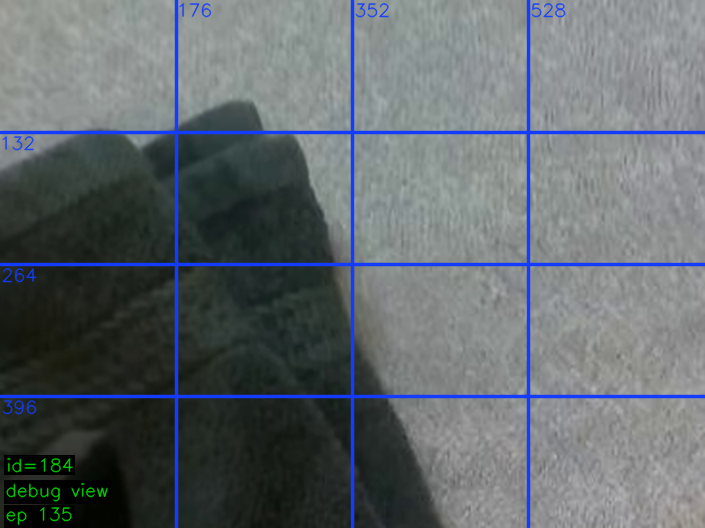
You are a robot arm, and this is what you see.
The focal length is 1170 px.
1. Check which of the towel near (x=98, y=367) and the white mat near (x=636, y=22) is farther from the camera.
the white mat
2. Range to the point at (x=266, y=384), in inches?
13 inches
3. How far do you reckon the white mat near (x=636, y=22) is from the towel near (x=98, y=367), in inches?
8 inches
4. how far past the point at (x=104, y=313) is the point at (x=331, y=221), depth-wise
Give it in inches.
2 inches
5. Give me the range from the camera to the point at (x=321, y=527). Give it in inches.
12 inches
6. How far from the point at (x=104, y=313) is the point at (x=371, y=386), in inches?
3 inches
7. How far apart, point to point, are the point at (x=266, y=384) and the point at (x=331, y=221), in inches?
3 inches
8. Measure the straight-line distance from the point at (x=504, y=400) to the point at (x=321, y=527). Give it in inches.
3 inches
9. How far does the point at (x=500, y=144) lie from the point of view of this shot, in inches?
15 inches
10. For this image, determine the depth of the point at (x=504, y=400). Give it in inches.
14 inches
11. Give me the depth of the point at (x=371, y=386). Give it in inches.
13 inches
